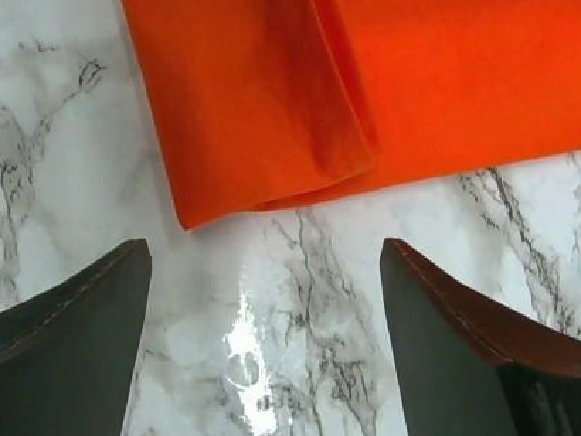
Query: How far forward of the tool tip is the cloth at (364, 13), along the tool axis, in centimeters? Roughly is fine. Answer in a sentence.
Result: The cloth at (364, 13) lies ahead of the gripper tips, along the gripper axis, by 13 cm.
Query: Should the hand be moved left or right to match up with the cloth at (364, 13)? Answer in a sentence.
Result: In this image, the cloth at (364, 13) sits on the gripper's right.
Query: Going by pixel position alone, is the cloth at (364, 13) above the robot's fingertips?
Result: Yes.
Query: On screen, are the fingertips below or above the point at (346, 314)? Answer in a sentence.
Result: The fingertips appear above the point at (346, 314) in the photo.
